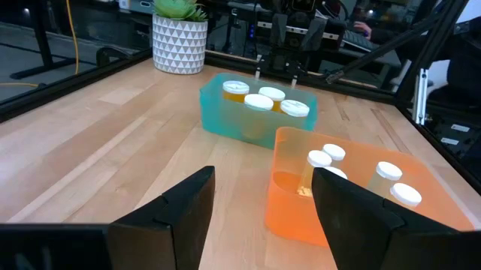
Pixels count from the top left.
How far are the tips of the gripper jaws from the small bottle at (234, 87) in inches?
12.5 inches
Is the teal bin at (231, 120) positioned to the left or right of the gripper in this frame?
Left
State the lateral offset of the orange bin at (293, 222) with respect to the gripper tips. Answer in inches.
1.5 inches to the right
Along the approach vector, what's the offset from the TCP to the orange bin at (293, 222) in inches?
3.8 inches
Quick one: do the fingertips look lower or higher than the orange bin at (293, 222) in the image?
Higher
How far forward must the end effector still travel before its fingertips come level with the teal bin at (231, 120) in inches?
10.6 inches
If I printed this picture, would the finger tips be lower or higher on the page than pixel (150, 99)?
Lower
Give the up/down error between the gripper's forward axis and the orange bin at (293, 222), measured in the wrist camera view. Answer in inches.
4.0 inches down
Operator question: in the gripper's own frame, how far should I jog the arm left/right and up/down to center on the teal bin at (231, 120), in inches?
1.1 inches to the left, 1.9 inches down
